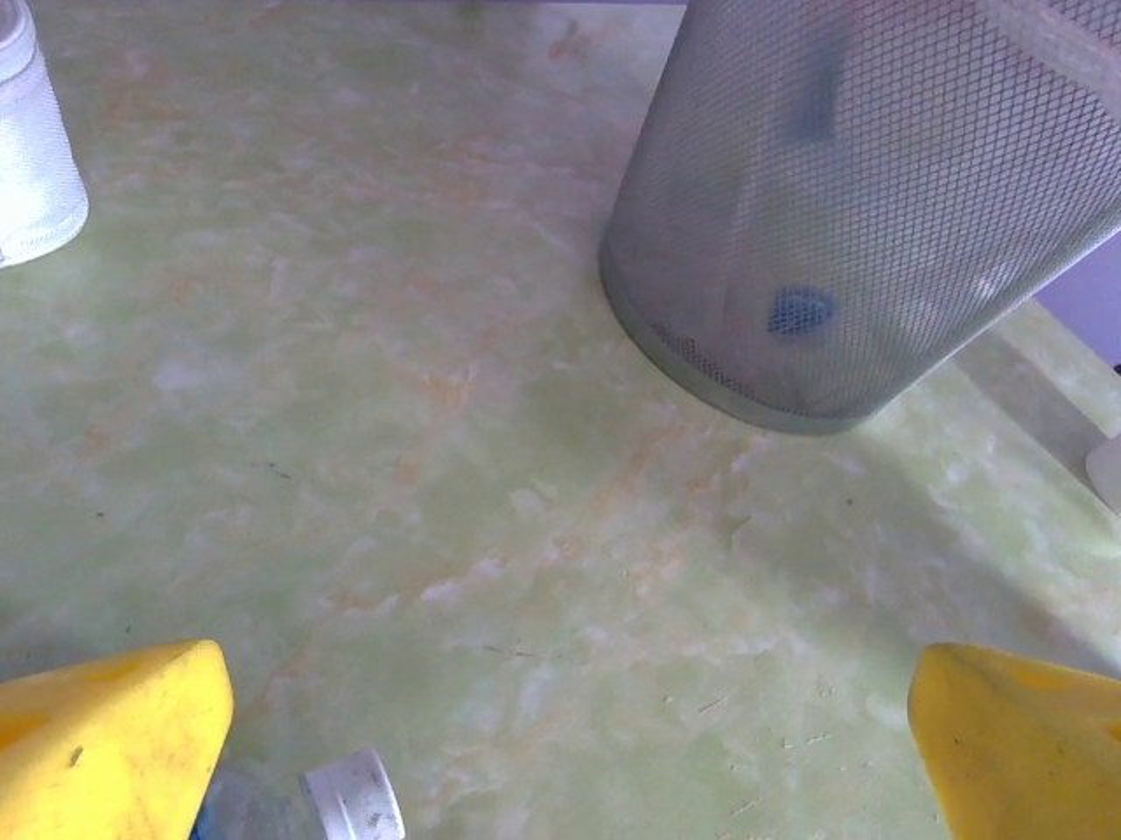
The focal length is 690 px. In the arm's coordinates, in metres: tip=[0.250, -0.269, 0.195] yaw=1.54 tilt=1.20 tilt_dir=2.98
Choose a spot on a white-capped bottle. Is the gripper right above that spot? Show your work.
White-capped bottle: at (349, 800)
Spot straight below the gripper: (405, 822)
Gap right in the picture ≈ -0.021 m
Gap up in the picture ≈ -0.002 m
Picture right, in the arm's axes = (cos(yaw), sin(yaw)) = (cos(1.54), sin(1.54)) = (0.031, 1.000)
Picture up, in the arm's axes = (-sin(yaw), cos(yaw)) = (-1.000, 0.031)
Move = gap right × picture right + gap up × picture up = -0.021 × (0.031, 1.000) + (-0.002) × (-1.000, 0.031) = (0.001, -0.021) m
New position = tip + move = (0.250, -0.269) + (0.001, -0.021) = (0.251, -0.290) m
Length of the move = √(0.001² + (-0.021)²) = 0.021 m
Lined up (within 0.02 m)? 0.021 ≥ 0.02, so no
